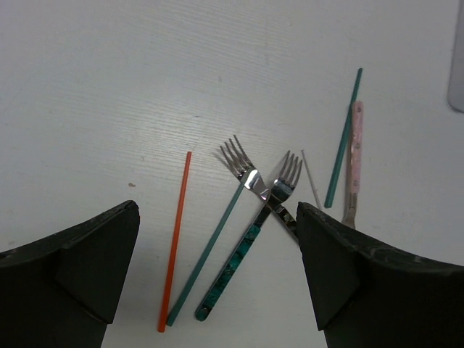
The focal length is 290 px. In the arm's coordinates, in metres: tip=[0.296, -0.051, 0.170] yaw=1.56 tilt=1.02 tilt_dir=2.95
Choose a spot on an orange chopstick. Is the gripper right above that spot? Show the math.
Orange chopstick: pixel (164, 307)
Going straight down, the gripper lands at: (181, 208)
Gap right in the image ≈ -0.015 m
Gap up in the image ≈ -0.101 m
Image right, in the arm's axes = (cos(yaw), sin(yaw)) = (cos(1.56), sin(1.56)) = (0.011, 1.000)
Image up, in the arm's axes = (-sin(yaw), cos(yaw)) = (-1.000, 0.011)
Move = gap right · image right + gap up · image up = -0.015 · (0.011, 1.000) + (-0.101) · (-1.000, 0.011) = (0.101, -0.016) m
Goal = tip + move = (0.296, -0.051) + (0.101, -0.016) = (0.397, -0.067) m
Length of the move = √(0.101² + (-0.016)²) = 0.102 m
Lined up (within 0.02 m)? 0.102 ≥ 0.02, so no
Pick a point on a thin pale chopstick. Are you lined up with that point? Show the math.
Thin pale chopstick: pixel (312, 181)
Going straight down, the gripper lands at: (181, 208)
Gap right in the image ≈ 0.155 m
Gap up in the image ≈ 0.033 m
Image right, in the arm's axes = (cos(yaw), sin(yaw)) = (cos(1.56), sin(1.56)) = (0.011, 1.000)
Image up, in the arm's axes = (-sin(yaw), cos(yaw)) = (-1.000, 0.011)
Move = gap right · image right + gap up · image up = 0.155 · (0.011, 1.000) + 0.033 · (-1.000, 0.011) = (-0.031, 0.155) m
Goal = tip + move = (0.296, -0.051) + (-0.031, 0.155) = (0.265, 0.104) m
Length of the move = √((-0.031)² + 0.155²) = 0.158 m
Lined up (within 0.02 m)? 0.158 ≥ 0.02, so no
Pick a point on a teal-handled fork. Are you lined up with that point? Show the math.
Teal-handled fork: pixel (284, 185)
Going straight down, the gripper lands at: (181, 208)
Gap right in the image ≈ 0.110 m
Gap up in the image ≈ 0.026 m
Image right, in the arm's axes = (cos(yaw), sin(yaw)) = (cos(1.56), sin(1.56)) = (0.011, 1.000)
Image up, in the arm's axes = (-sin(yaw), cos(yaw)) = (-1.000, 0.011)
Move = gap right · image right + gap up · image up = 0.110 · (0.011, 1.000) + 0.026 · (-1.000, 0.011) = (-0.025, 0.110) m
Goal = tip + move = (0.296, -0.051) + (-0.025, 0.110) = (0.271, 0.059) m
Length of the move = √((-0.025)² + 0.110²) = 0.113 m
Lined up (within 0.02 m)? 0.113 ≥ 0.02, so no
